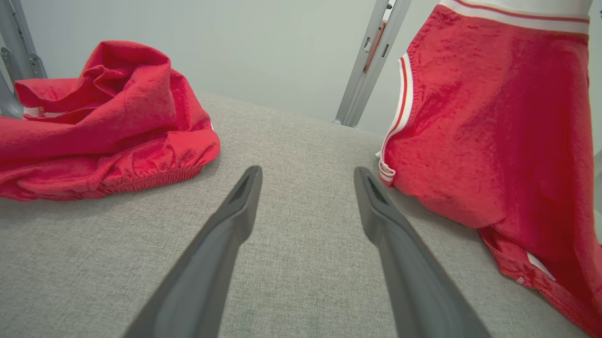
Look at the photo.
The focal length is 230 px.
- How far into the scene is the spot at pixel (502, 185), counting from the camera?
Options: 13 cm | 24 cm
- 24 cm
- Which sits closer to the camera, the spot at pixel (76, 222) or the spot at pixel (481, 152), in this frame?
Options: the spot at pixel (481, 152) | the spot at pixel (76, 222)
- the spot at pixel (76, 222)
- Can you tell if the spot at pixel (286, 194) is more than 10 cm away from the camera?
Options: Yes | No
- Yes
